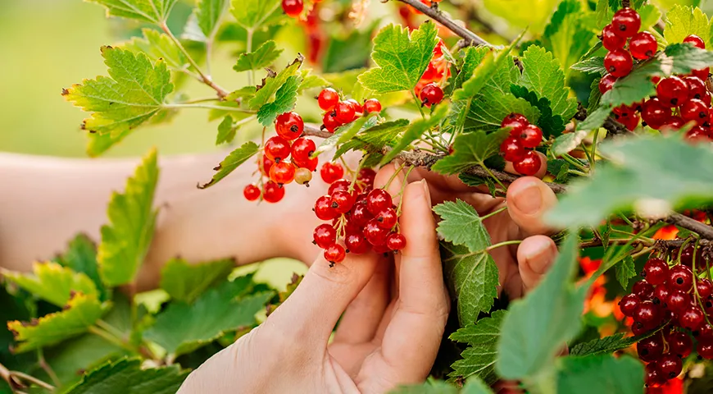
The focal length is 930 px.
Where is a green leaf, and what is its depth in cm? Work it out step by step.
Pixel: (542, 319)
Edge pixels: (510, 378), (577, 237)
Apparent size = sqrt((577 - 510)**2 + (378 - 237)**2) = 156 px
Physical size ~ 5.2 cm
Distance from the camera = focal length * physical size / apparent size = 930 * 5.2 / 156 = 31.0 cm
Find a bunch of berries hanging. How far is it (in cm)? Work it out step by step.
Pixel: (355, 216)
Edge pixels: (324, 164), (379, 252)
Apparent size = sqrt((379 - 324)**2 + (252 - 164)**2) = 104 px
Physical size ~ 5.2 cm
Distance from the camera = focal length * physical size / apparent size = 930 * 5.2 / 104 = 46.5 cm
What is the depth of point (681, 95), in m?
0.416
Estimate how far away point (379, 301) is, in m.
0.587
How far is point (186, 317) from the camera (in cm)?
62.9
